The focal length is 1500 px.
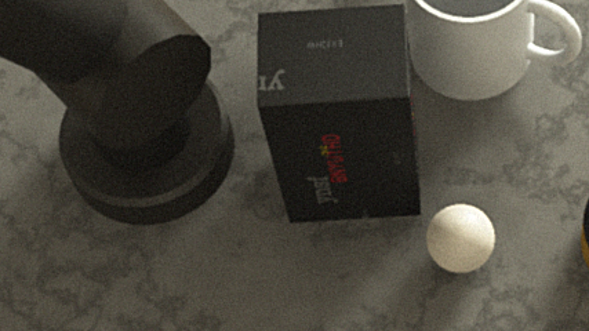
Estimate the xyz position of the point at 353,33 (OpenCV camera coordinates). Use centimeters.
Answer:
(3.4, -7.6, 85.9)

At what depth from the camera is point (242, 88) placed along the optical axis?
1.032 meters

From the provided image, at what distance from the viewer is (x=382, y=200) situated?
951 mm

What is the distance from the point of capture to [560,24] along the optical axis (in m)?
0.936

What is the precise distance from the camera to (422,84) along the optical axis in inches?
40.04

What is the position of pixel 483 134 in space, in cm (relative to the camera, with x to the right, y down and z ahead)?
(12.6, -2.1, 99.4)

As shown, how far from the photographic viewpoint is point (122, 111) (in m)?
0.867

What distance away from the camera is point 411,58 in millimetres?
1022

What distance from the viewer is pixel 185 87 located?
2.943 feet

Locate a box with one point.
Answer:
(340, 112)

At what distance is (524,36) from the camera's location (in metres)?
0.969

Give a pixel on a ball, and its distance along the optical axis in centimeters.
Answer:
[460,239], 91.6 centimeters
